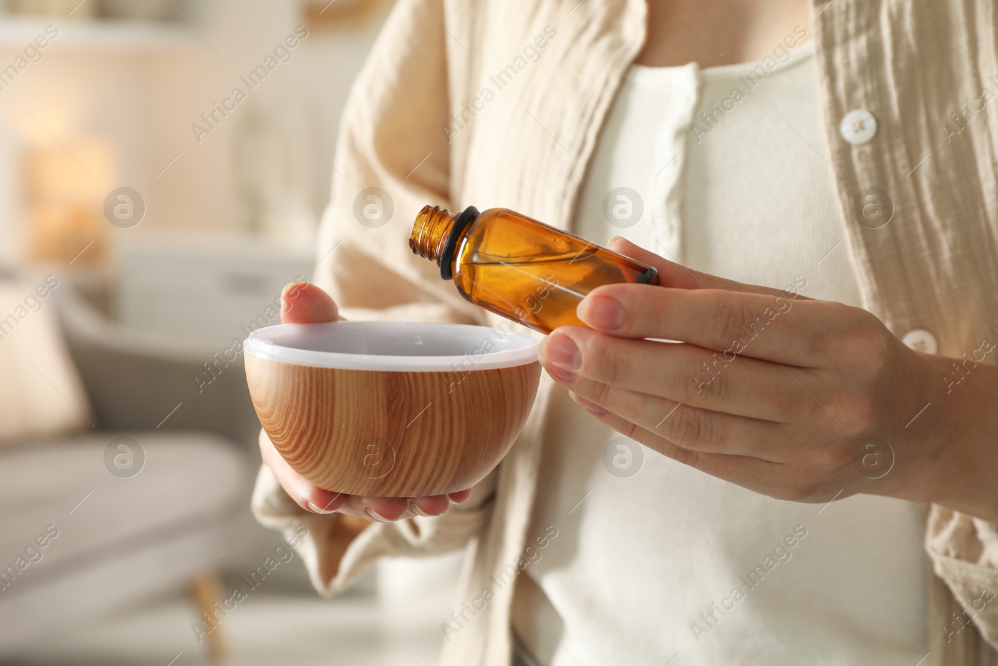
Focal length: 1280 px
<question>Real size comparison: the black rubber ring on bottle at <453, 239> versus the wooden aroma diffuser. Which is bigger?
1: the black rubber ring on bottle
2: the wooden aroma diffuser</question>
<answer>2: the wooden aroma diffuser</answer>
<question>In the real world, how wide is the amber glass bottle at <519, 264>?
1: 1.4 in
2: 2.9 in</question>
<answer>1: 1.4 in</answer>
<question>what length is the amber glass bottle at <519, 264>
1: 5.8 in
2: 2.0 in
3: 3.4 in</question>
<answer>3: 3.4 in</answer>
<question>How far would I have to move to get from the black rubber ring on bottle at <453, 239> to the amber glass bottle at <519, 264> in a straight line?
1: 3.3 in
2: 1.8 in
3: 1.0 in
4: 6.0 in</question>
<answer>3: 1.0 in</answer>
